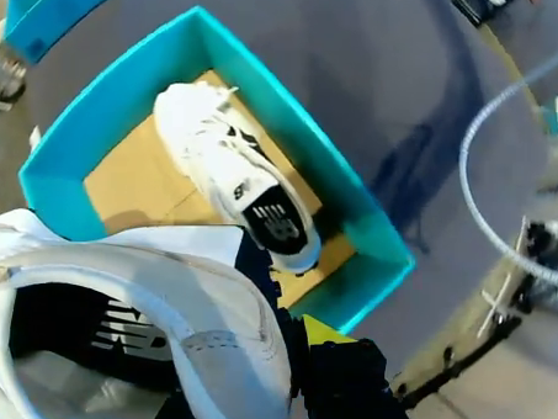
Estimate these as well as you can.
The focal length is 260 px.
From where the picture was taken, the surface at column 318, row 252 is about 242 mm away.
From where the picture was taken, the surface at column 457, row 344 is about 1181 mm away.
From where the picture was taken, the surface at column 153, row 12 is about 361 mm away.
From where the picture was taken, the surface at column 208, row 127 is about 270 mm away.
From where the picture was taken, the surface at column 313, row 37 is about 375 mm away.
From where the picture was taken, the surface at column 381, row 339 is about 362 mm away.
